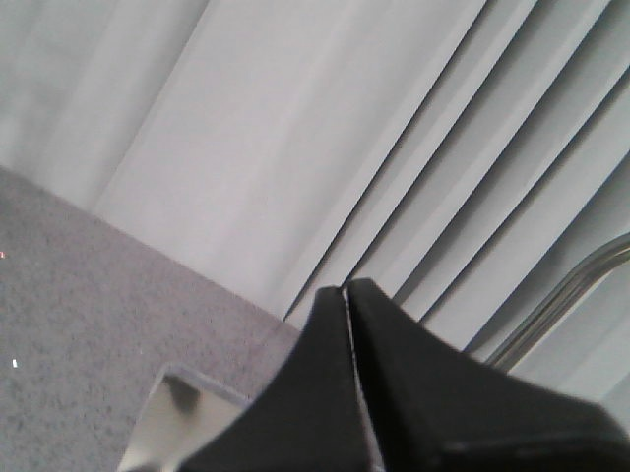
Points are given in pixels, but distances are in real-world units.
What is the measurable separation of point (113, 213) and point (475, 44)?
0.460 m

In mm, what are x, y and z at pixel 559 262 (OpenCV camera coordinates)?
(322, 61, 620)

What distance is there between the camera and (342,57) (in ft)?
1.809

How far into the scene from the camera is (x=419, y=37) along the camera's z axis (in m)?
0.543

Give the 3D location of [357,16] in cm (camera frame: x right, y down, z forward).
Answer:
(5.8, -21.8, 53.8)

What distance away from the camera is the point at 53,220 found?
21.47 inches

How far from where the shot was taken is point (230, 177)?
588mm

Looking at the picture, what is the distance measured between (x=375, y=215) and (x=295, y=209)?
0.327ft

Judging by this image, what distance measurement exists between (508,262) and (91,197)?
0.520 meters

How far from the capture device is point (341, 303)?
0.354 ft

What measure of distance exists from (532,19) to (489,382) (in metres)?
0.566

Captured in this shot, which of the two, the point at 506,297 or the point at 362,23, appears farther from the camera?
the point at 506,297

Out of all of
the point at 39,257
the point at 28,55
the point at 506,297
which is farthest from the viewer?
the point at 506,297

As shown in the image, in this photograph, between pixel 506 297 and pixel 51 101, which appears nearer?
pixel 51 101

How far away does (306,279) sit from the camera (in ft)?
2.066

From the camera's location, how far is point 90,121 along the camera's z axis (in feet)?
1.820

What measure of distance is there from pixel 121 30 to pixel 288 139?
0.704 feet

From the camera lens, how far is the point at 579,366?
67.1 cm

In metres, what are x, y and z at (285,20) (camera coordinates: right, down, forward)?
(-0.021, -0.214, 0.537)

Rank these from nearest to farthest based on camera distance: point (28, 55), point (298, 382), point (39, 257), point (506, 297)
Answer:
point (298, 382)
point (39, 257)
point (28, 55)
point (506, 297)

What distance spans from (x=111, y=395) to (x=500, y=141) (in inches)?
18.88

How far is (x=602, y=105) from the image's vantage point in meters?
0.547
